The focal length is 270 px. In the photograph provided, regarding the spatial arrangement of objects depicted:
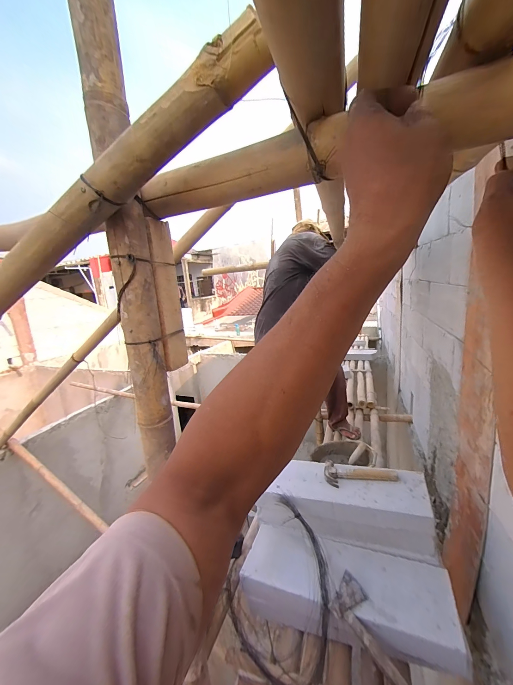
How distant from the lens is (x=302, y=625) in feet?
2.549

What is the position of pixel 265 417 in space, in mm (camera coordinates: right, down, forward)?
(7, 57, 205)

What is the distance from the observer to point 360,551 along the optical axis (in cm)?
89.2

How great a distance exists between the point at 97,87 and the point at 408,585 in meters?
1.290

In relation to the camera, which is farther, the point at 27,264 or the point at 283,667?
the point at 283,667

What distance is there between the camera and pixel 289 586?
828 millimetres

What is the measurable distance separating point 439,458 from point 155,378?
4.791 ft

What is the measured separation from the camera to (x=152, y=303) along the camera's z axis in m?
0.441

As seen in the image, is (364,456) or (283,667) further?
(364,456)

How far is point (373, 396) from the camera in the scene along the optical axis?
2213 millimetres

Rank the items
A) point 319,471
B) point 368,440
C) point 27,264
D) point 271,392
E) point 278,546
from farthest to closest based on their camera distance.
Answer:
point 368,440
point 319,471
point 278,546
point 27,264
point 271,392

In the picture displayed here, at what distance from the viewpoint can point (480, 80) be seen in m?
0.220

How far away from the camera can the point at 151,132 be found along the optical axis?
0.296m

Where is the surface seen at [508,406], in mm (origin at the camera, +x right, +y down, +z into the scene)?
(240, 61, 258)

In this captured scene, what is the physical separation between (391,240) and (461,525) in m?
1.340

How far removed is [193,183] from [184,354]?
0.285 m

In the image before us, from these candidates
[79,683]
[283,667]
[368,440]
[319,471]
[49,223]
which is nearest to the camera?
[79,683]

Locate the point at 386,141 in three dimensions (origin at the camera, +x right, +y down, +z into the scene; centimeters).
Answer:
(9.0, -13.9, 18.8)

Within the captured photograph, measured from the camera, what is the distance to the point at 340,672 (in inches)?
29.43

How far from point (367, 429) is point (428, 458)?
0.541m

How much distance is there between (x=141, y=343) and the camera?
42.7cm

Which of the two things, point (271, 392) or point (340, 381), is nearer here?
point (271, 392)

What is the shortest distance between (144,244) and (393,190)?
1.184ft
